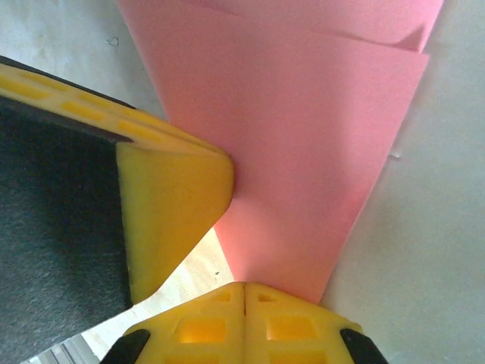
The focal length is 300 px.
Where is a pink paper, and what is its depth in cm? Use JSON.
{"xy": [305, 106], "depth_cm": 7.2}
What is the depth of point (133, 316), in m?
0.142
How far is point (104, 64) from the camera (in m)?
0.119
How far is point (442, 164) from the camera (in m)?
0.057
